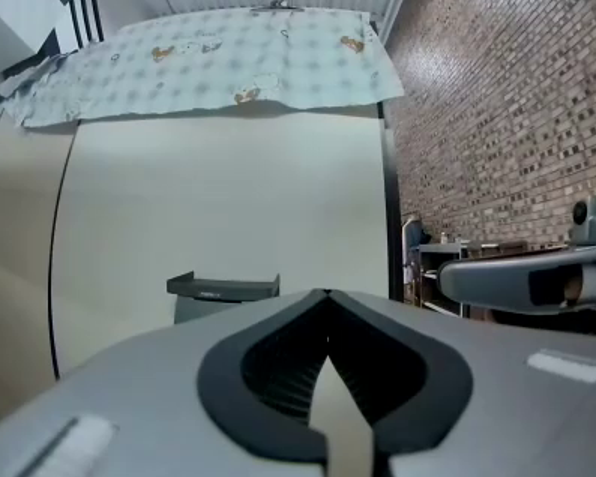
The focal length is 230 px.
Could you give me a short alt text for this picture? A robot gripper's-eye view of a room with a pale panel, a checked cloth hanging along its top, and a brick-patterned wall to the right.
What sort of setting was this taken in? Indoors, in a room
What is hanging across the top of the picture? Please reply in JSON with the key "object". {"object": "light checked cloth with small cartoon animals"}
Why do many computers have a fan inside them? The fan moves air over the hot parts to keep them from overheating.
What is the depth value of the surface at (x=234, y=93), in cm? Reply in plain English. 43.8 cm, roughly.
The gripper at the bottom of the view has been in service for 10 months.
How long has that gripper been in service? The gripper has been in service for 10 months.
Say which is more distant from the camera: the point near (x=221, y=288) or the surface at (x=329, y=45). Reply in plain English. The farther one is the surface at (x=329, y=45).
